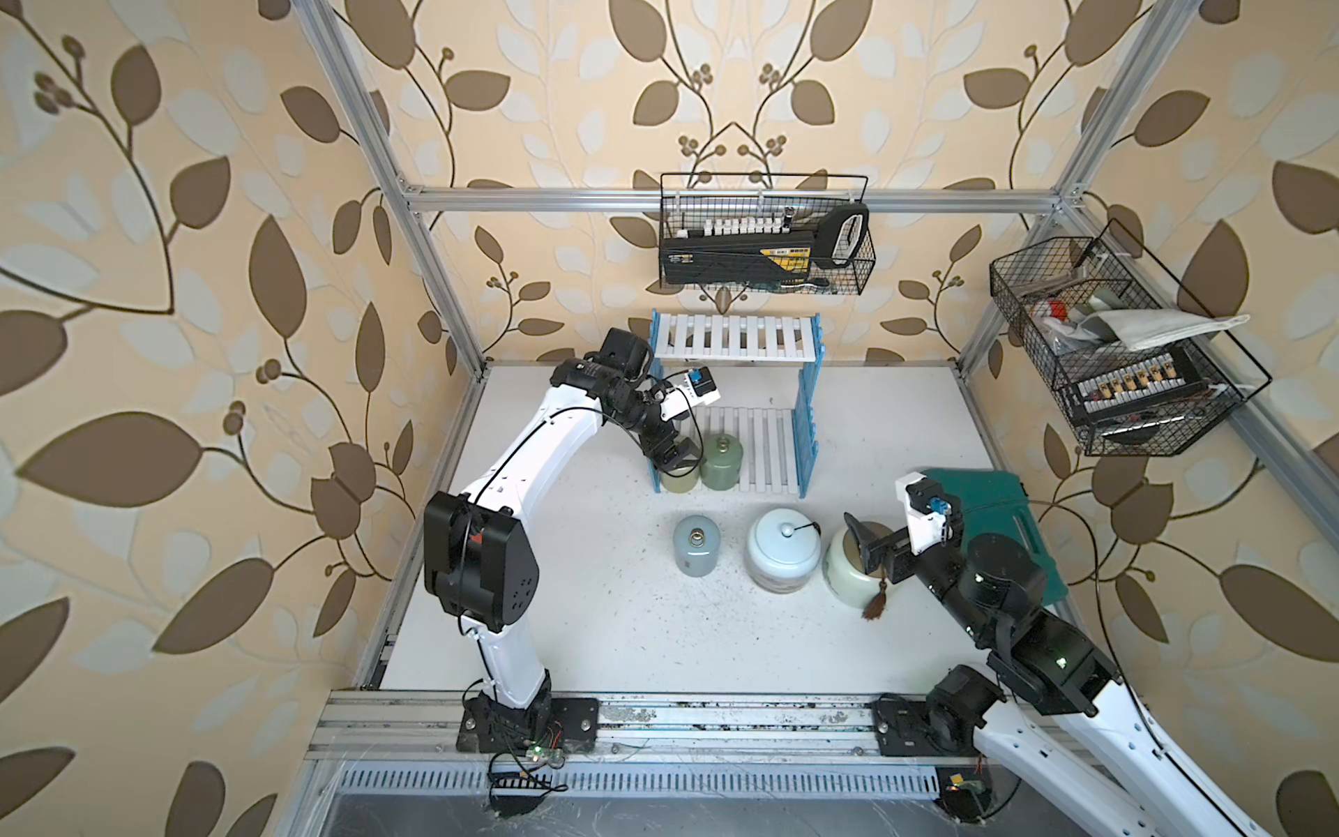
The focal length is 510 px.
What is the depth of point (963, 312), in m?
1.145
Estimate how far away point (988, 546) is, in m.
0.520
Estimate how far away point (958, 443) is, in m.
1.094
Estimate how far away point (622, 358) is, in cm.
68.3
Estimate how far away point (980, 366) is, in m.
1.230
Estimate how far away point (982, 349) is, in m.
1.200
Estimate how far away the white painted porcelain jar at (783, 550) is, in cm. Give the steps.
Edges: (783, 508), (783, 593)
Actual size ≈ 13.5 cm
Size in pixels = 593 − 508 = 85 px
Depth = focal length × actual size / size in pixels = 510 × 13.5 / 85 = 81.0 cm
